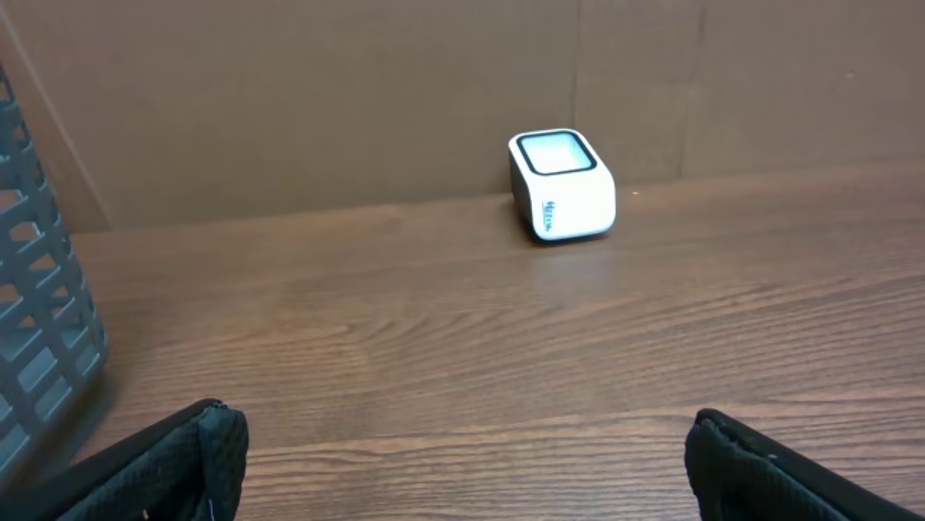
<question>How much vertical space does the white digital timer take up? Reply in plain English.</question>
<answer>As it sits, the white digital timer is 0.084 m tall.</answer>
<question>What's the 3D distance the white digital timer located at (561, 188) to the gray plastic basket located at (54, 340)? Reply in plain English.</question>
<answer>The distance separating the white digital timer located at (561, 188) and the gray plastic basket located at (54, 340) is roughly 0.410 m.</answer>
